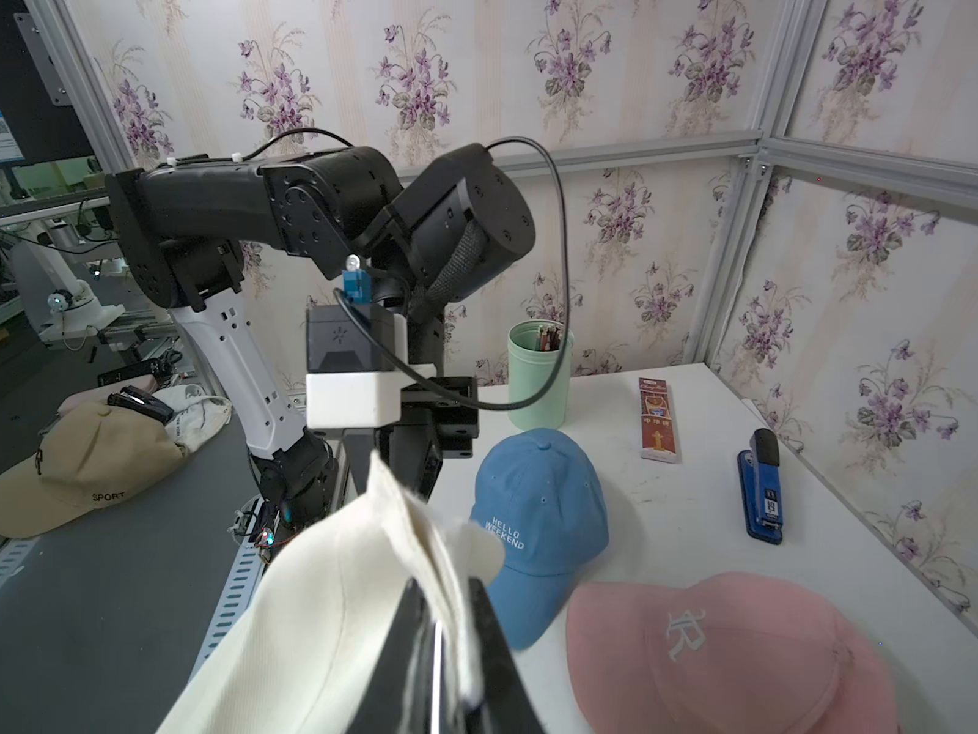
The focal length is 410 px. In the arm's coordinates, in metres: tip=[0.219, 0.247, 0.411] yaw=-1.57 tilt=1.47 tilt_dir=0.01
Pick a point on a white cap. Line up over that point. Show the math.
White cap: pixel (283, 676)
Going straight down, the gripper lands at: (439, 599)
Error right in the picture ≈ -0.050 m
Error up in the picture ≈ 0.003 m
Picture right, in the arm's axes = (cos(yaw), sin(yaw)) = (cos(-1.57), sin(-1.57)) = (0.001, -1.000)
Picture up, in the arm's axes = (-sin(yaw), cos(yaw)) = (1.000, 0.001)
Move = error right × picture right + error up × picture up = -0.050 × (0.001, -1.000) + 0.003 × (1.000, 0.001) = (0.003, 0.050) m
Target = tip + move = (0.219, 0.247) + (0.003, 0.050) = (0.222, 0.297) m
Length of the move = √(0.003² + 0.050²) = 0.050 m
Lined up already (within 0.02 m)? 0.050 ≥ 0.02, so no
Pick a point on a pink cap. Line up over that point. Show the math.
Pink cap: pixel (736, 653)
Going straight down, the gripper lands at: (439, 599)
Error right in the picture ≈ 0.232 m
Error up in the picture ≈ 0.123 m (as if seen from straight overhead; perspective puts the point's pixel below the landing spot)
Picture right, in the arm's axes = (cos(yaw), sin(yaw)) = (cos(-1.57), sin(-1.57)) = (0.001, -1.000)
Picture up, in the arm's axes = (-sin(yaw), cos(yaw)) = (1.000, 0.001)
Move = error right × picture right + error up × picture up = 0.232 × (0.001, -1.000) + 0.123 × (1.000, 0.001) = (0.123, -0.232) m
Target = tip + move = (0.219, 0.247) + (0.123, -0.232) = (0.342, 0.015) m
Length of the move = √(0.123² + (-0.232)²) = 0.263 m
Lined up already (within 0.02 m)? 0.263 ≥ 0.02, so no
